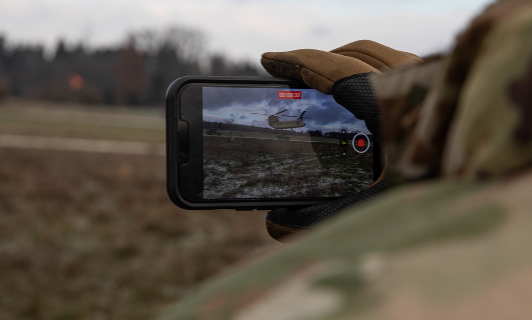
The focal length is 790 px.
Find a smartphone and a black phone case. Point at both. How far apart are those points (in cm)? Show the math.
Smartphone: at (262, 144), depth ≈ 47.2 cm
Black phone case: at (183, 138), depth ≈ 46.7 cm
Offset in the image plane ≈ 4.7 cm
Depth offset = 47.2 - 46.7 = 0.5 cm
Total distance = sqrt(offset in the image plane^2 + depth offset^2) = sqrt(4.7^2 + 0.5^2) = 4.7 cm
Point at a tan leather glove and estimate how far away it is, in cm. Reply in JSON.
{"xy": [345, 92], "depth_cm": 45.8}
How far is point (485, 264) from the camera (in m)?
0.260
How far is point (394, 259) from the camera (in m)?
0.263
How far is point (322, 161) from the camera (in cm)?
47.8
